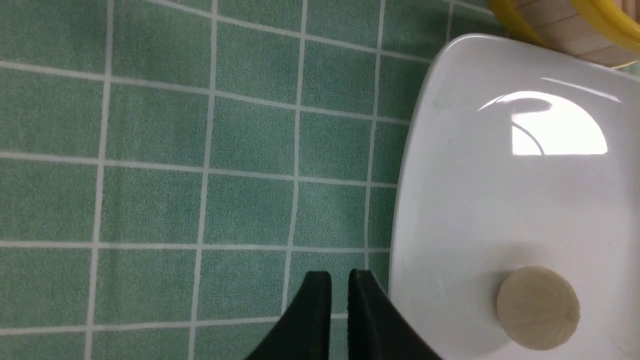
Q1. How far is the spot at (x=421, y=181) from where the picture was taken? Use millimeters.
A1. Estimated at 277 millimeters.

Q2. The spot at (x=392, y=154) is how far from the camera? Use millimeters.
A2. It's roughly 275 millimeters from the lens.

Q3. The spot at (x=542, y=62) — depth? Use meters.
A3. It's 0.30 meters away.

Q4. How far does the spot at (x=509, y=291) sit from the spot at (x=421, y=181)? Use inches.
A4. Roughly 4 inches.

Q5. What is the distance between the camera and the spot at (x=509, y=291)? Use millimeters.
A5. Its depth is about 294 millimeters.

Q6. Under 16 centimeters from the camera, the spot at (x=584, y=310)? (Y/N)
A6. N

